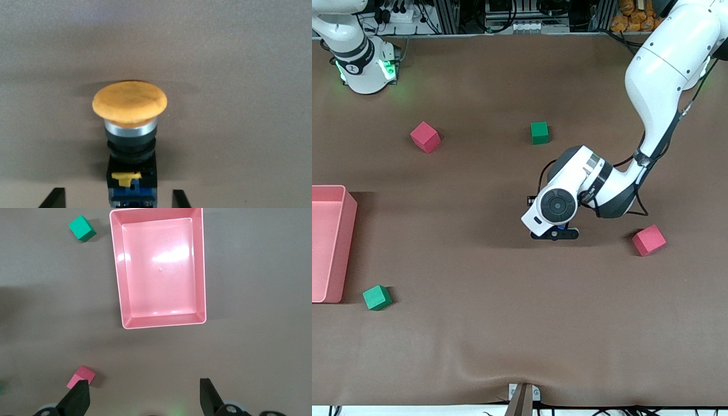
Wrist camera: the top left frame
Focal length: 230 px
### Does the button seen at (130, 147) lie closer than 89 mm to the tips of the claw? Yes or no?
Yes

